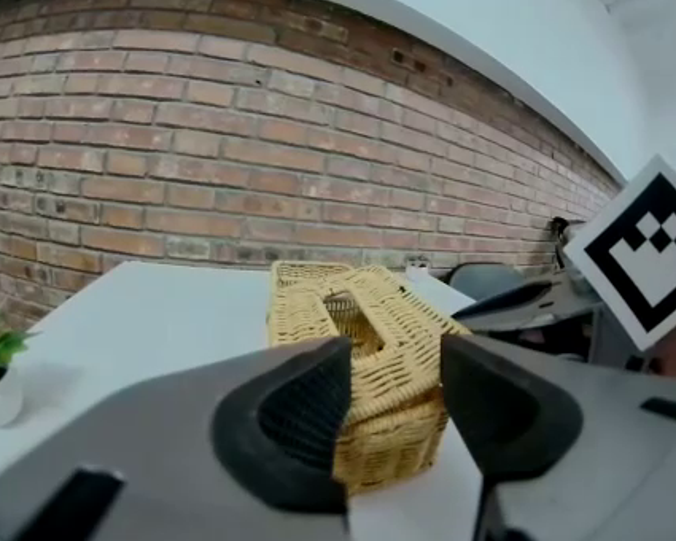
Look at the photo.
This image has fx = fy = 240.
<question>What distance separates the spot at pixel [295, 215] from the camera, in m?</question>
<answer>Around 0.554 m.</answer>
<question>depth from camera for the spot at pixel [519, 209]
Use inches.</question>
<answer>Around 29.2 in.</answer>
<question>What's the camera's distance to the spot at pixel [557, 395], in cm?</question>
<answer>Around 4.2 cm.</answer>
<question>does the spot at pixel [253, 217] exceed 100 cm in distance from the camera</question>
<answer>Nope.</answer>
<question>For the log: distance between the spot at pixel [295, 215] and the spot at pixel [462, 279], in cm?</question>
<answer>Around 51.5 cm.</answer>
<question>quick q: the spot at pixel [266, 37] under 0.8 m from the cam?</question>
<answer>Yep.</answer>
